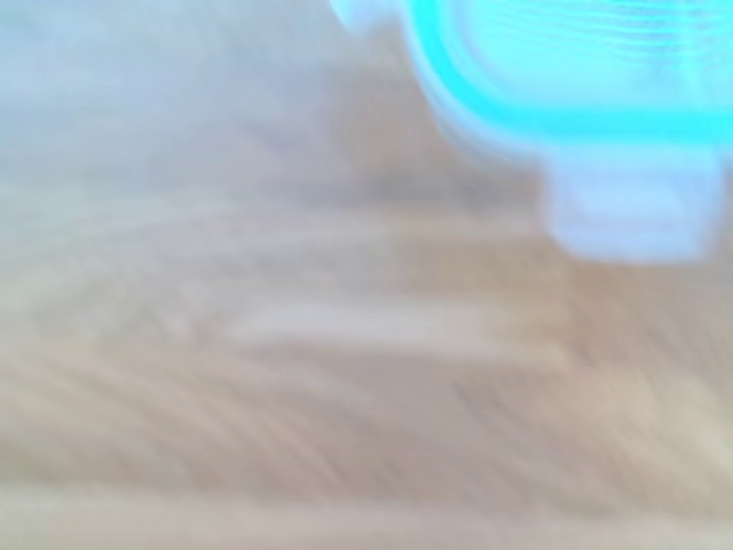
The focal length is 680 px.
Operator: The point at (289, 351) — depth in centimetres?
Robot: Approximately 24.4 centimeters.
Operator: Estimate the camera's range to the point at (230, 269). Report lengths in centimetres.
Robot: Approximately 24.6 centimeters.
Operator: I want to know how far the point at (325, 242) is from the camera. Report lengths in centimetres.
Robot: Approximately 25.1 centimeters.
Operator: camera to the point at (80, 93) distance pls
Report lengths in centimetres.
Robot: Approximately 25.0 centimeters.
Operator: what is distance of the point at (517, 342) to the camera
Report lengths in centimetres.
Robot: Approximately 25.3 centimeters.
Operator: Please give distance of the point at (213, 24) from the point at (80, 93). Report lengths in centimetres.
Robot: Approximately 5.4 centimeters.
Operator: In this picture, how far from the camera is the point at (13, 519) in centimetres?
Robot: Approximately 22.8 centimeters.
Operator: the depth at the point at (213, 24) in centimetres?
Robot: Approximately 25.8 centimeters.
